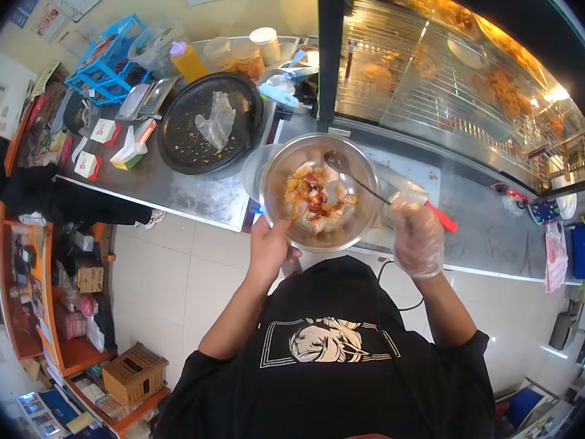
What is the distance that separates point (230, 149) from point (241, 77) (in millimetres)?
273

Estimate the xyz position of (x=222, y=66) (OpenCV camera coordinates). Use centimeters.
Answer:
(-24.1, -52.5, 61.8)

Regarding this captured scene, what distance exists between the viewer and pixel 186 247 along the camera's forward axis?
1497 mm

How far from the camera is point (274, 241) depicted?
362mm

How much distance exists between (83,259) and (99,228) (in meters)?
0.328

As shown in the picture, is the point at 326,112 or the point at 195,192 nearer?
the point at 326,112

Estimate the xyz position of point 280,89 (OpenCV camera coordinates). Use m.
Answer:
(-0.030, -0.323, 0.497)

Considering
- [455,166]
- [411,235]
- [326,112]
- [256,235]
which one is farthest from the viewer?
[455,166]

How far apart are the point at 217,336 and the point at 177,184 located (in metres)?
0.534

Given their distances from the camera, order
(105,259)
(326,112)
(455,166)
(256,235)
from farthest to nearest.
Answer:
(105,259)
(455,166)
(326,112)
(256,235)

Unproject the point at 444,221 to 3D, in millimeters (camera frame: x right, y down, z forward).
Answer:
(437, 5, 544)

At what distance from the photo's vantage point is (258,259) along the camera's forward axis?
0.361 m

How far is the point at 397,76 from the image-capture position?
43.2 cm

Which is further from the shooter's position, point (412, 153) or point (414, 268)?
point (412, 153)

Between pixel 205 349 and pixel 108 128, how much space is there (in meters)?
0.978

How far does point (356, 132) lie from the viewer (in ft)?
2.085

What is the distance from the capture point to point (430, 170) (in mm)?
606

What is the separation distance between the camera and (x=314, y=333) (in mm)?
264

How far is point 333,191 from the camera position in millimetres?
451

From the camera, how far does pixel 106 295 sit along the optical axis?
1.466m

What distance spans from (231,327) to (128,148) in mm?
738

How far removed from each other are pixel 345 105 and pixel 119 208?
1.864 meters

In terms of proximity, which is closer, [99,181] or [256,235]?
[256,235]
